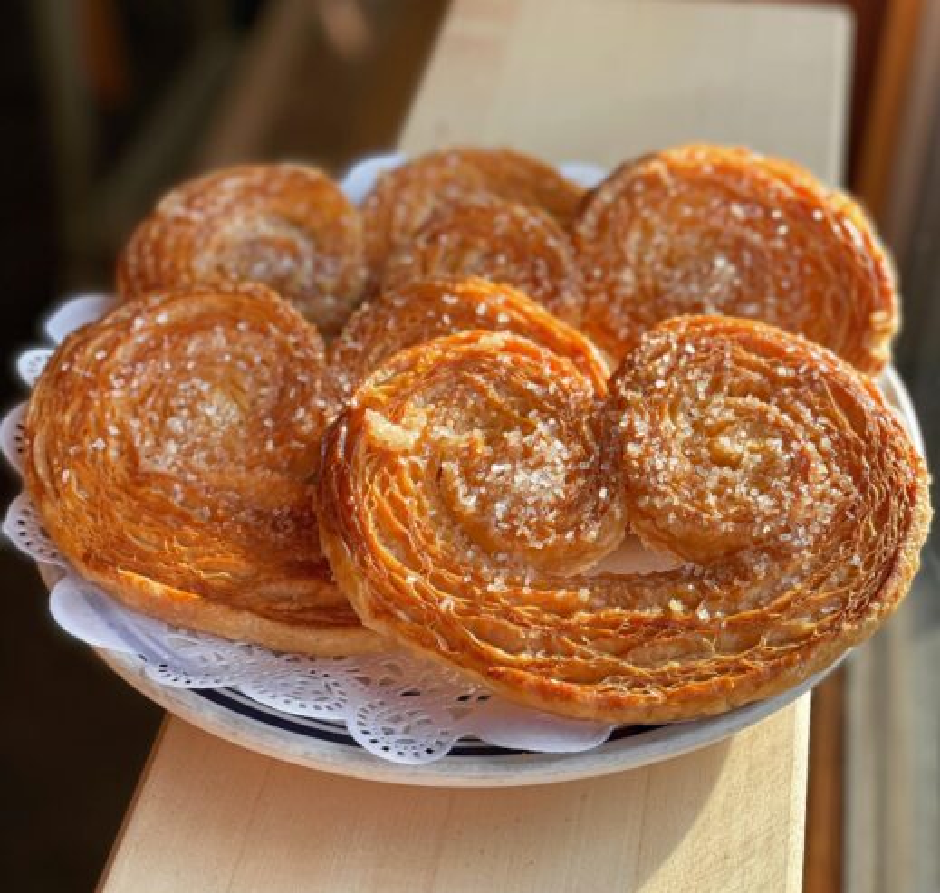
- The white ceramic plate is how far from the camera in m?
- 0.534 m
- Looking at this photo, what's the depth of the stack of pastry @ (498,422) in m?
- 0.575 m
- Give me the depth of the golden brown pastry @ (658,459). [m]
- 0.563 m
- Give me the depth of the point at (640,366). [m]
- 0.582 m
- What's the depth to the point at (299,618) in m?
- 0.554 m
